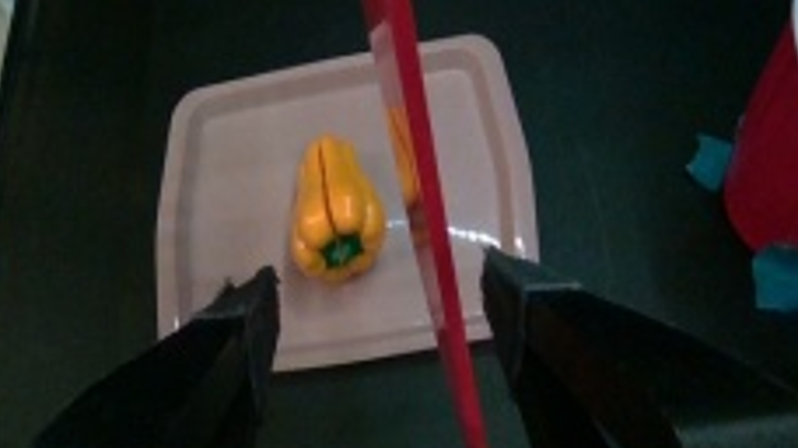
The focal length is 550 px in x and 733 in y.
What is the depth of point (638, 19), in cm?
36.2
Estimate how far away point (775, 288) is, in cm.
29.0
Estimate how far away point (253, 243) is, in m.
0.341
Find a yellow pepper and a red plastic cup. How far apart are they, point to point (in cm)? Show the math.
Yellow pepper: at (341, 215), depth ≈ 29.2 cm
Red plastic cup: at (761, 187), depth ≈ 27.0 cm
Offset across the image ≈ 20.9 cm
Depth offset = 29.2 − 27.0 = 2.2 cm
Distance = √(offset across the image² + depth offset²) = √(20.9² + 2.2²) = 21.0 cm
